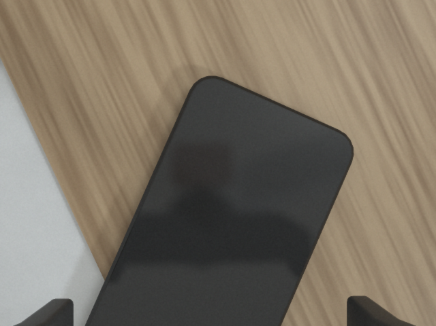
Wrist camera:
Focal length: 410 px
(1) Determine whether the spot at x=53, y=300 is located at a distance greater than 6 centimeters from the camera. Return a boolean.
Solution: True
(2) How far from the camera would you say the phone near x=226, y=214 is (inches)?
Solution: 6.6 inches.
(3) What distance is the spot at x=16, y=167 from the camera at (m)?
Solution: 0.175 meters.
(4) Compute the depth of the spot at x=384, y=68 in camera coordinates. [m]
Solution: 0.179 meters.
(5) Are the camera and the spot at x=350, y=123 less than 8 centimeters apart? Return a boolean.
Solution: False
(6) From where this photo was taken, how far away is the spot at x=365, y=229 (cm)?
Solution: 17.9 centimeters.
